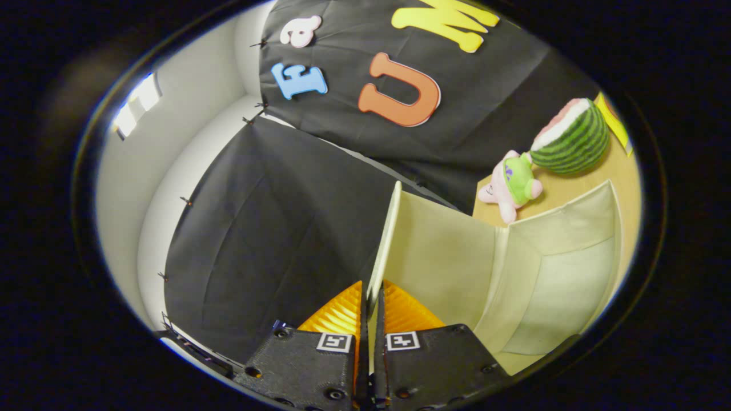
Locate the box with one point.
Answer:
(562, 274)

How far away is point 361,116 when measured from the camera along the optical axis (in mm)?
691

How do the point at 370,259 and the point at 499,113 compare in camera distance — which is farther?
the point at 370,259

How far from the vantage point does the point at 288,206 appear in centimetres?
83.0

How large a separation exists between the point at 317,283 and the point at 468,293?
768mm

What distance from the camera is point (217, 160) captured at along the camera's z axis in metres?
0.766

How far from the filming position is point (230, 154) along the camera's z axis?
800mm

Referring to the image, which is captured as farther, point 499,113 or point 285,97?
point 285,97

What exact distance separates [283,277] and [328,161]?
0.698m

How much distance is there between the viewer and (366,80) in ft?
1.713

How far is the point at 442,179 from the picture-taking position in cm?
80.4

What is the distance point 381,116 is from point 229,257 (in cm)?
104.1

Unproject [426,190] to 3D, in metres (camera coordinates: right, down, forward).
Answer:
(0.290, -0.103, 0.919)

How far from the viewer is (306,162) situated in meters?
0.873

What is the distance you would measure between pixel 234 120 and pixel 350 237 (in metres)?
1.308

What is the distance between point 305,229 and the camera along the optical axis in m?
0.824

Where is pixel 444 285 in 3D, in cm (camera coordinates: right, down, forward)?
(8.1, 9.7, 17.3)

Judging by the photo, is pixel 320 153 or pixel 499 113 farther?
pixel 320 153
